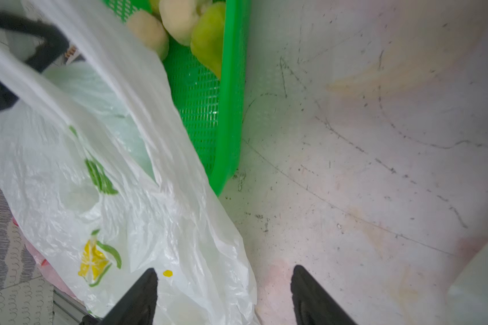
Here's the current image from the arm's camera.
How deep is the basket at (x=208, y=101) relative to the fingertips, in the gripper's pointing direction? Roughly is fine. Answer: about 24 cm
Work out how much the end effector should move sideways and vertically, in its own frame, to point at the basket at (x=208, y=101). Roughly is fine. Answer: 2 cm to the left, then 4 cm up
